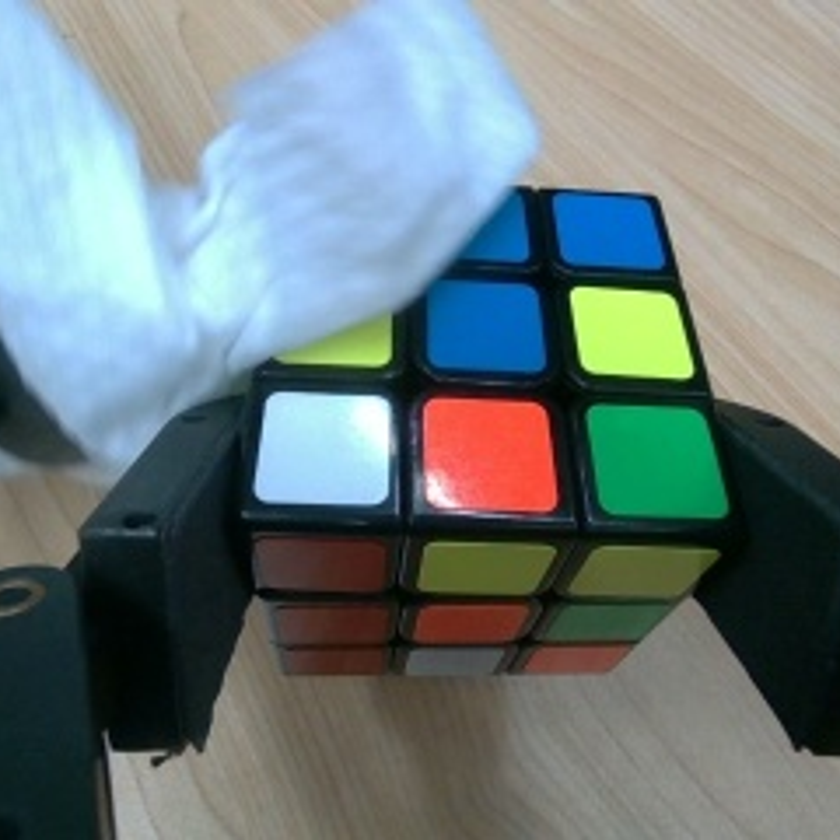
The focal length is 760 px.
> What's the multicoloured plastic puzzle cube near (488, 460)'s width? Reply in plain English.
5.1 centimeters or so.
